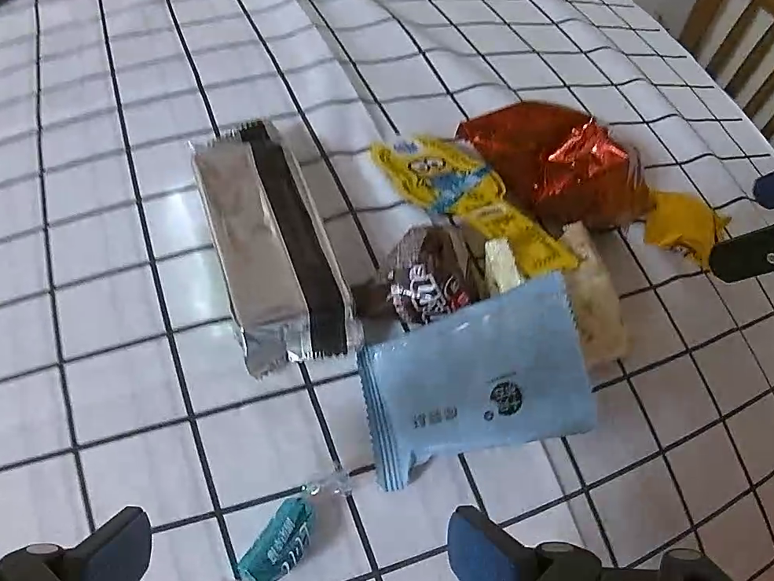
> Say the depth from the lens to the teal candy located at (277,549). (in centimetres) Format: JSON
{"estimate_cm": 19.0}
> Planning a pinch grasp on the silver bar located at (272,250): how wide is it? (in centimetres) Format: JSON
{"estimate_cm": 4.4}
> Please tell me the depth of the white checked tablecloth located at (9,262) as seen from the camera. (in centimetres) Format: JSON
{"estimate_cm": 24.7}
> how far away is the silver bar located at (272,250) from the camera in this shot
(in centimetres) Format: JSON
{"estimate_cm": 22.9}
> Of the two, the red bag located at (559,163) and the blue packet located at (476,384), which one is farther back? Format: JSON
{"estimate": "red bag"}
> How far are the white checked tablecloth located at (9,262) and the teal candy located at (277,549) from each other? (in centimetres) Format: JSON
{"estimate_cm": 17.9}
